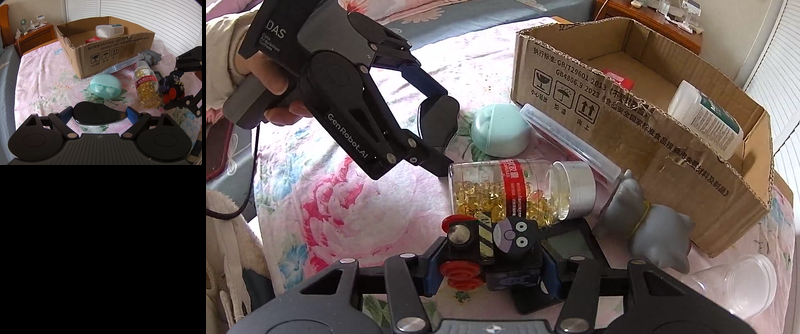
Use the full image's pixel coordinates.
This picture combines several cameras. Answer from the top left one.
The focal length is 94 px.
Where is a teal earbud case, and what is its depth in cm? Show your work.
Location: (106, 86)
Endpoints: (91, 81), (121, 91)
Apparent size = √((121 - 91)² + (91 - 81)²) = 32 px
Real size ≈ 5.8 cm
Distance from the camera = focal length · real size / apparent size = 94 · 5.8 / 32 = 17.0 cm
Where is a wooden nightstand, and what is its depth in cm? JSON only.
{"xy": [36, 35], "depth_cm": 72.8}
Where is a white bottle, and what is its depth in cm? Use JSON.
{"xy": [108, 31], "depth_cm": 26.1}
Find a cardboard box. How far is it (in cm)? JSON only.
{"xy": [113, 56], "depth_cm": 19.9}
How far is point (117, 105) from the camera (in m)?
0.165
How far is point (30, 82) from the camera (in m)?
0.193
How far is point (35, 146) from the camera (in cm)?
3.9
